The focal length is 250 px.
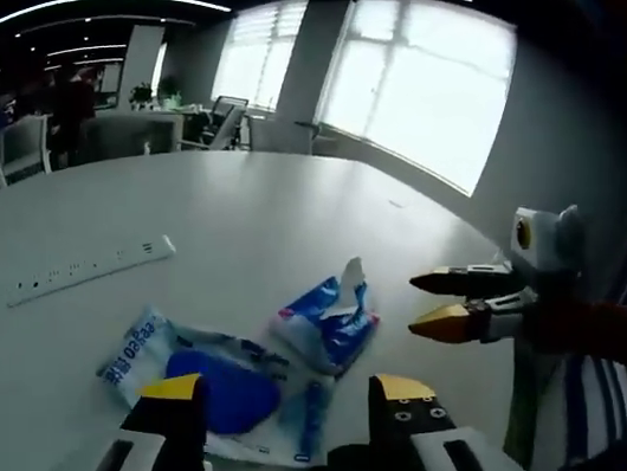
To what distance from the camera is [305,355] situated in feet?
0.81

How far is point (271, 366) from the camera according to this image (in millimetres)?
227

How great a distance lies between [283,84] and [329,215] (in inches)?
114.89

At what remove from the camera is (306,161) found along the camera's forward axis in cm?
95.5

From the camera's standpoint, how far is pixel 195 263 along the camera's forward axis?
337mm

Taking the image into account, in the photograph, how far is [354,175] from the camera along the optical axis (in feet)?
3.12

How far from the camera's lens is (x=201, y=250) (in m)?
0.36

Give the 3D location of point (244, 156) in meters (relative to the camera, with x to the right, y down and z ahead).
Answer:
(-0.238, -0.279, 0.829)

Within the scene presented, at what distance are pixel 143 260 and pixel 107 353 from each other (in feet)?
0.52

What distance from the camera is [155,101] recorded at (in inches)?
100.11

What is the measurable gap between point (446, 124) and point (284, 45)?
2.35 m

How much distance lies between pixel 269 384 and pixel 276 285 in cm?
15.4

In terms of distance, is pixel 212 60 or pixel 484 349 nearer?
pixel 484 349

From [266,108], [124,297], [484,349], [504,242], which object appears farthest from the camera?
[266,108]

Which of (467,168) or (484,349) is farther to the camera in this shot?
(467,168)

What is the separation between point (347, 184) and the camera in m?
0.83

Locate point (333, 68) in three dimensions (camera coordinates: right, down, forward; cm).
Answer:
(23.3, -183.5, 229.4)

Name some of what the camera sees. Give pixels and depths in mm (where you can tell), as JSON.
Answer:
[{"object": "flat white-and-blue plastic bag", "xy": [207, 380]}, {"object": "white power strip", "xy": [92, 268], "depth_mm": 261}, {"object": "blue tissue pack", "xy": [330, 321], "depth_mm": 277}, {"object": "white table", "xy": [241, 210], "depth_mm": 499}]
